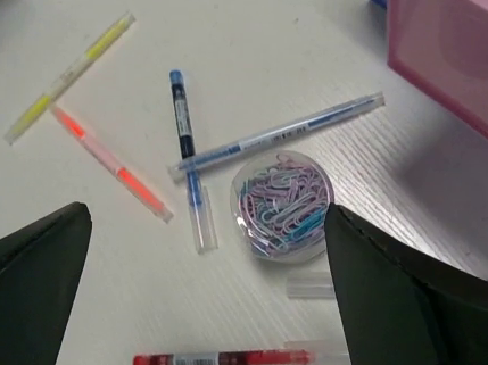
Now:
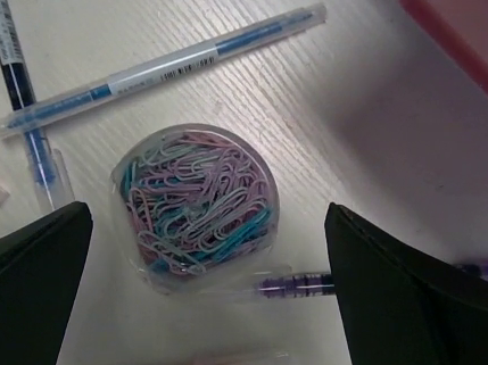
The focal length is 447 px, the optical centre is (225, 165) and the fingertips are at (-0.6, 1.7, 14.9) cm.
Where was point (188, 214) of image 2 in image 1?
[278, 209]
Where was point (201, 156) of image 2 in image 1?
[288, 173]
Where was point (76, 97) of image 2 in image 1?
[219, 151]
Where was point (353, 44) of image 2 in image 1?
[405, 117]
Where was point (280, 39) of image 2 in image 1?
[352, 116]
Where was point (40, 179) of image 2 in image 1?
[192, 203]
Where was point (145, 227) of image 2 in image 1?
[251, 218]
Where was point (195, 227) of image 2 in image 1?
[282, 217]
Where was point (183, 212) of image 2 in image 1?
[275, 207]
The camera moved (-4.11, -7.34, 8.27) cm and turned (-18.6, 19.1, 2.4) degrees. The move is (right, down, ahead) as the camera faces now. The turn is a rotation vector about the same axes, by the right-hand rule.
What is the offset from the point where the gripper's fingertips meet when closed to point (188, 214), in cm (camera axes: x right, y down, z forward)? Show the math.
In image 1: (278, 209)
Lens distortion: small
Corrected for the turn = (278, 209) rotated by (18.6, -19.1, -2.4) degrees = (124, 61)
Shift in y = 61 - 214 = -153 px
Pixels from centre = 61 - 165 = -104 px
Depth = (focal length * move down - pixels from centre * move ahead) / shift = (447 * (-7.34) - (-104) * 8.27) / (-153) = (-3280.98 - (-860.08)) / (-153) = -2420.9 / (-153) = 15.8 cm
Right of the camera = (x - centre x) * depth / focal length = (188 - 225) * 15.8 / 447 = -1.3 cm
Down from the camera = (y - centre y) * depth / focal length = (214 - 165) * 15.8 / 447 = 1.7 cm
Offset = (right, down, depth) - fingertips = (-1.3, 1.7, 15.8) - (-0.6, 1.7, 14.9) = (-0.7, 0.0, 0.9) cm
Is that point where the fingertips would close? yes
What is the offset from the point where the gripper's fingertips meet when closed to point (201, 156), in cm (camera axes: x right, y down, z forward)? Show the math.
In image 1: (288, 173)
Lens distortion: small
Corrected for the turn = (288, 173) rotated by (18.6, -19.1, -2.4) degrees = (133, 22)
Shift in y = 22 - 156 = -134 px
Pixels from centre = 22 - 165 = -143 px
Depth = (focal length * move down - pixels from centre * move ahead) / shift = (447 * (-7.34) - (-143) * 8.27) / (-134) = (-3280.98 - (-1182.61)) / (-134) = -2098.37 / (-134) = 15.7 cm
Right of the camera = (x - centre x) * depth / focal length = (201 - 225) * 15.7 / 447 = -0.8 cm
Down from the camera = (y - centre y) * depth / focal length = (156 - 165) * 15.7 / 447 = -0.3 cm
Offset = (right, down, depth) - fingertips = (-0.8, -0.3, 15.7) - (-0.6, 1.7, 14.9) = (-0.2, -2.0, 0.8) cm
Is that point where the fingertips would close? no
